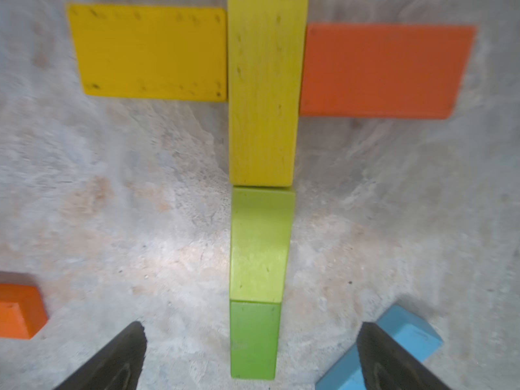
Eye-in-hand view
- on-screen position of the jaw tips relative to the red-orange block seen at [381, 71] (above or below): below
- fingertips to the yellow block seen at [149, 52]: left by 4.1 centimeters, up by 10.0 centimeters and forward by 3.9 centimeters
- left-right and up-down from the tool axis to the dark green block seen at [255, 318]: right by 0.2 centimeters and down by 2.4 centimeters
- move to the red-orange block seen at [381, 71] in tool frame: right by 4.9 centimeters, up by 9.4 centimeters and forward by 3.5 centimeters
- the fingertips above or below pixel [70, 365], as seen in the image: above
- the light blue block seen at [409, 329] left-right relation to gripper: right
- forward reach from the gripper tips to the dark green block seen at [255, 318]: 2.5 centimeters
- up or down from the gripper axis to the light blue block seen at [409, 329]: down
